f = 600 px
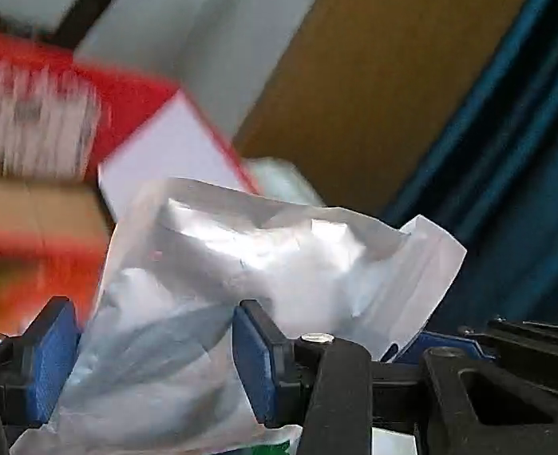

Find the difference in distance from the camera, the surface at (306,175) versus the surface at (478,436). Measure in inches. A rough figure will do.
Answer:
36
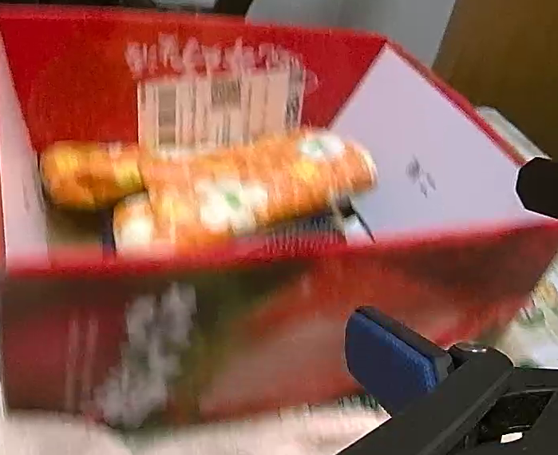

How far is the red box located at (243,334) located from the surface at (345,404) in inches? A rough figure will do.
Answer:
5
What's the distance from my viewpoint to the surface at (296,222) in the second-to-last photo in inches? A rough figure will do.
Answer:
6
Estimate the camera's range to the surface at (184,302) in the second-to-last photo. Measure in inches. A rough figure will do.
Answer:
5
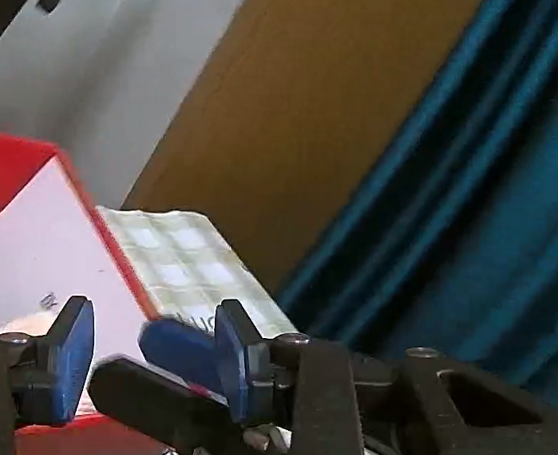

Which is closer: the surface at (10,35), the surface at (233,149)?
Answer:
surface at (233,149)
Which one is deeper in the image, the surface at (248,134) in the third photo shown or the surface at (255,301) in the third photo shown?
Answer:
surface at (248,134) in the third photo shown
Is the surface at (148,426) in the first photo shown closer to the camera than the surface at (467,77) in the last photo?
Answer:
Yes.
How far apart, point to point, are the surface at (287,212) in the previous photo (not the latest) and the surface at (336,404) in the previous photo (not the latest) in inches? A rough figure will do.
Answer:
4
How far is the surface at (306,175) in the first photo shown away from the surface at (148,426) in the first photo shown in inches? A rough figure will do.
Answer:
34
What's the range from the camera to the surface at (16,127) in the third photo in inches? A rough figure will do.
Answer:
50
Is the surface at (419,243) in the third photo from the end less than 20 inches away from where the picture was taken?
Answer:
Yes.
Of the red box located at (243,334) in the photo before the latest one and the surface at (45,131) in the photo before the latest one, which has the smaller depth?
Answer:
red box located at (243,334) in the photo before the latest one
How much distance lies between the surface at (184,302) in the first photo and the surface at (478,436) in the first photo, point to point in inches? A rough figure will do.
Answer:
3
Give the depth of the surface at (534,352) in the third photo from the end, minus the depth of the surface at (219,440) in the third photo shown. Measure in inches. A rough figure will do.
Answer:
4
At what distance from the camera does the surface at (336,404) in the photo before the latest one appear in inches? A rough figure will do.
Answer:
13
